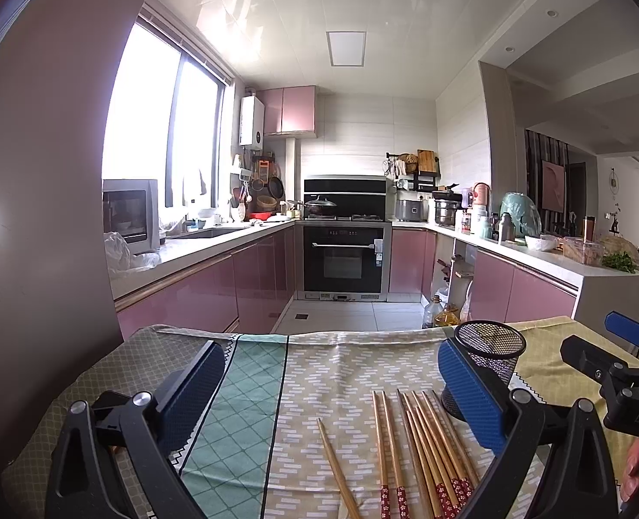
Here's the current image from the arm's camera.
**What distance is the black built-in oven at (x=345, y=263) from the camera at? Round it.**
Somewhere near 251cm.

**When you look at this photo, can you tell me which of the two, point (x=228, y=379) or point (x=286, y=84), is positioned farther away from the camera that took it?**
I think point (x=286, y=84).

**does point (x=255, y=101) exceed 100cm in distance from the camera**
Yep.

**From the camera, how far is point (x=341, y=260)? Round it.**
Around 251cm.

